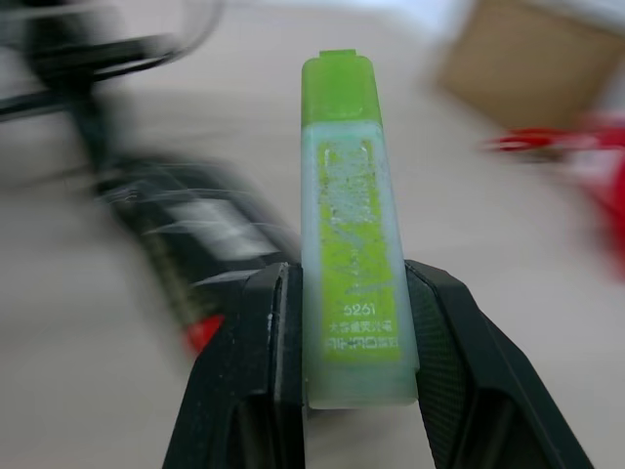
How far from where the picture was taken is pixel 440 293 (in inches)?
2.83

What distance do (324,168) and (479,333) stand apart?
5.7cm

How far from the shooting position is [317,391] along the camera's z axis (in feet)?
0.24

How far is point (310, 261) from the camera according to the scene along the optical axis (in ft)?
0.29

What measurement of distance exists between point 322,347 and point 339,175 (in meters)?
0.04

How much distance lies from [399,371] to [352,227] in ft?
0.11

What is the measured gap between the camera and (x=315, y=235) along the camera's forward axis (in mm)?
92

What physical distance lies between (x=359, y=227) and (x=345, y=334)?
26 mm

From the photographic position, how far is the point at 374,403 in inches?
2.92

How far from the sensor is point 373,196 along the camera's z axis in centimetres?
9.7

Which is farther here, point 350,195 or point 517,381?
point 350,195

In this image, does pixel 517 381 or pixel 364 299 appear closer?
pixel 517 381

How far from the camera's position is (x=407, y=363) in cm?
7.5

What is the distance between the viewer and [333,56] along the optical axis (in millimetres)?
127

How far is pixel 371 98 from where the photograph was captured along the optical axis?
0.12m

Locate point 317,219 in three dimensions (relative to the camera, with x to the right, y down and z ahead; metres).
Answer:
(0.002, -0.003, 0.094)

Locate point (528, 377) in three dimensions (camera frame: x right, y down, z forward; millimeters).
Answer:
(35, 23, 60)

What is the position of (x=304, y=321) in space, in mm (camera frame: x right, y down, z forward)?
(-1, 18, 80)

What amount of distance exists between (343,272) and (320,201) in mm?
21

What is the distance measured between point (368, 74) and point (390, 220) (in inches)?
2.17

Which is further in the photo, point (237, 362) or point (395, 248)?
point (395, 248)
